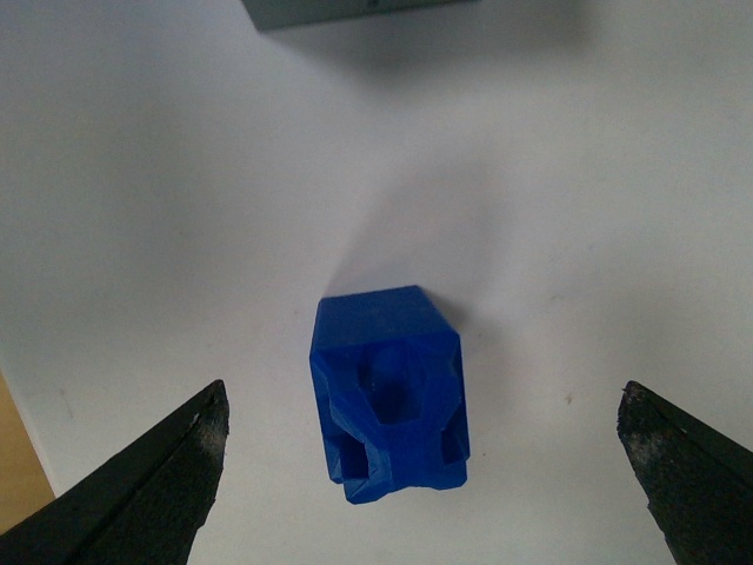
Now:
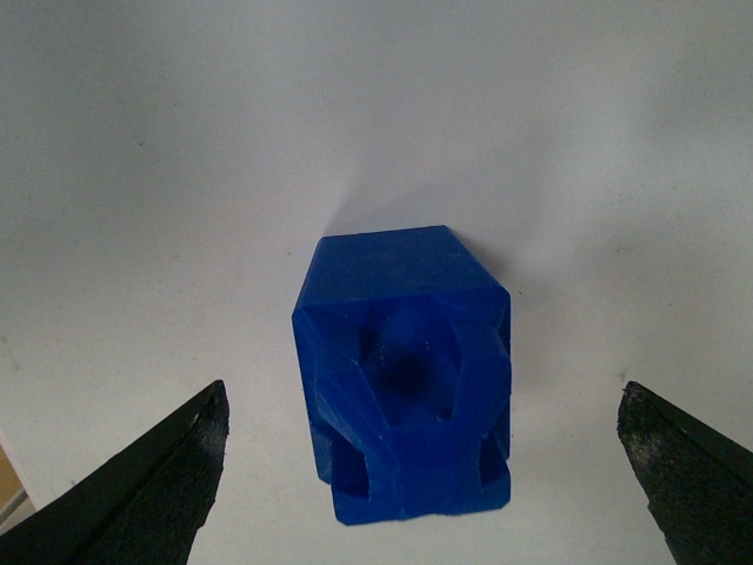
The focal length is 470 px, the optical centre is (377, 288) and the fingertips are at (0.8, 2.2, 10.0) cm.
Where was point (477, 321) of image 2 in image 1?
[437, 355]
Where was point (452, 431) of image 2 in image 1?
[421, 424]
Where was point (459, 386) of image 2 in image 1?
[424, 397]
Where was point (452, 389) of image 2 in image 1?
[420, 398]
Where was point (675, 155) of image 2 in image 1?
[589, 225]
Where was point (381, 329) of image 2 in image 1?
[372, 364]
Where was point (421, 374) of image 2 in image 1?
[401, 395]
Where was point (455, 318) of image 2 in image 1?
[423, 354]
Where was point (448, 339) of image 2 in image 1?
[418, 368]
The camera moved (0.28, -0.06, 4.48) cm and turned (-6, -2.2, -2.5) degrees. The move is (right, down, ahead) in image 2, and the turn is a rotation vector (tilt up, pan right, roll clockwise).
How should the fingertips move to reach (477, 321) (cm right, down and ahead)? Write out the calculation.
In image 1: (437, 355)
Lens distortion: small
Without the rotation = (437, 355) rotated by (6, 2.2, 2.5) degrees = (453, 309)
Parallax in x = 453 − 477 = -24 px
Pixels from centre = 453 − 377 = 76 px
Depth = (focal length × move right − pixels from centre × move ahead) / parallax = (470 × 0.28 − 76 × 4.48) / (-24) = (131.6 − 340.48) / (-24) = -208.88 / (-24) = 8.7 cm
Right of the camera = (x − centre x) × depth / focal length = (477 − 377) × 8.7 / 470 = 1.9 cm
Down from the camera = (y − centre y) × depth / focal length = (321 − 288) × 8.7 / 470 = 0.6 cm
From the fingertips = (right, down, depth) − fingertips = (1.9, 0.6, 8.7) − (0.8, 2.2, 10.0) = (1.1, -1.6, -1.3) cm
Would closing now pinch that exact spot? no
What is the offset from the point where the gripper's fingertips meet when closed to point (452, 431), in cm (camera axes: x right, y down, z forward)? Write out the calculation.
In image 1: (421, 424)
Lens distortion: small
Without the rotation = (421, 424) rotated by (6, 2.2, 2.5) degrees = (433, 375)
Parallax in y = 375 − 431 = -56 px
Pixels from centre = 375 − 288 = 87 px
Depth = (focal length × move down − pixels from centre × move ahead) / parallax = (470 × (-0.06) − 87 × 4.48) / (-56) = (-28.2 − 389.76) / (-56) = -417.96 / (-56) = 7.5 cm
Right of the camera = (x − centre x) × depth / focal length = (452 − 377) × 7.5 / 470 = 1.2 cm
Down from the camera = (y − centre y) × depth / focal length = (431 − 288) × 7.5 / 470 = 2.3 cm
From the fingertips = (right, down, depth) − fingertips = (1.2, 2.3, 7.5) − (0.8, 2.2, 10.0) = (0.4, 0.1, -2.5) cm
Would closing now pinch that exact spot? maybe
